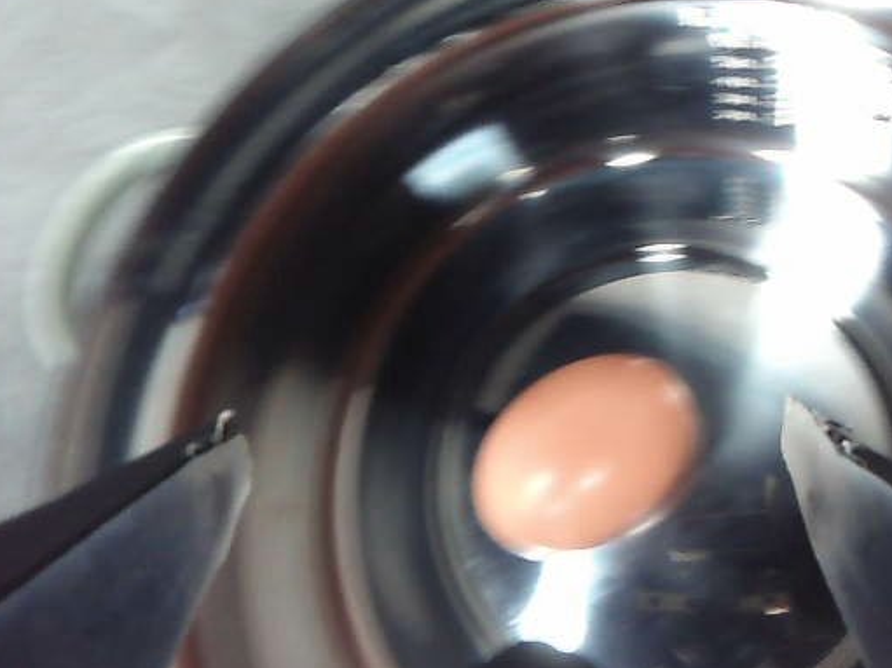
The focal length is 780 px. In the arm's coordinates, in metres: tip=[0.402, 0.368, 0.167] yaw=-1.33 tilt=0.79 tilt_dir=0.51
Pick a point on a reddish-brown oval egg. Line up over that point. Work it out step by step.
Reddish-brown oval egg: pixel (589, 456)
Going straight down, the gripper lands at: (583, 482)
Offset right in the image ≈ 0.001 m
Offset up in the image ≈ 0.006 m
Image right, in the arm's axes = (cos(yaw), sin(yaw)) = (cos(-1.33), sin(-1.33)) = (0.238, -0.971)
Image up, in the arm's axes = (-sin(yaw), cos(yaw)) = (0.971, 0.238)
Move = offset right * image right + offset up * image up = 0.001 * (0.238, -0.971) + 0.006 * (0.971, 0.238) = (0.006, 0.000) m
New position = tip + move = (0.402, 0.368) + (0.006, 0.000) = (0.408, 0.368) m
Distance to move = sqrt(0.006^2 + 0.000^2) = 0.006 m
Already lined up (within 0.02 m)? 0.006 < 0.02, so yes
